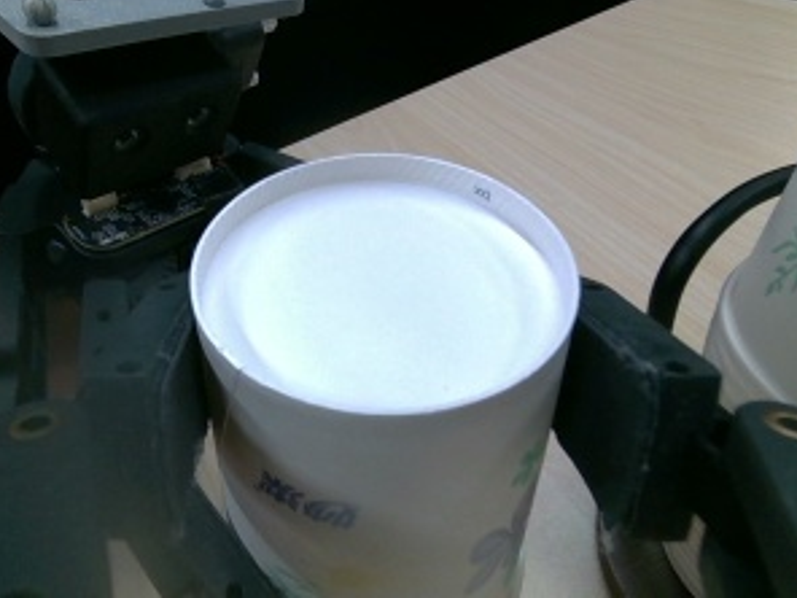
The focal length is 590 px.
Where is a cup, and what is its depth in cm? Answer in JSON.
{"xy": [383, 270], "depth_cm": 8.7}
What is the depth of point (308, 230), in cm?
9.3
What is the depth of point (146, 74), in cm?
14.0
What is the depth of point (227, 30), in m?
0.151
